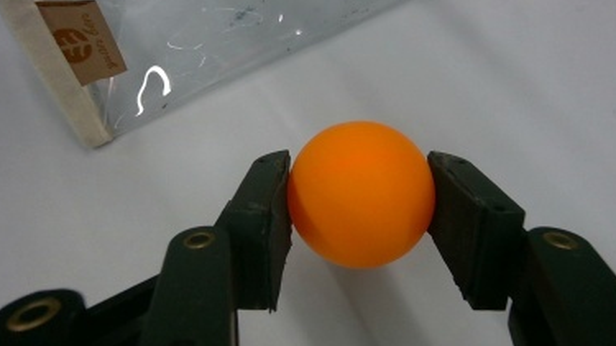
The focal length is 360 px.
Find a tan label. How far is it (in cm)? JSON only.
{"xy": [74, 20], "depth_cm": 12.4}
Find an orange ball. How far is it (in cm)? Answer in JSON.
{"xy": [360, 192], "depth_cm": 7.3}
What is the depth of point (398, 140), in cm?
8.0
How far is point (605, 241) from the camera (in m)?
0.136
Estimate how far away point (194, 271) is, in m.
0.056
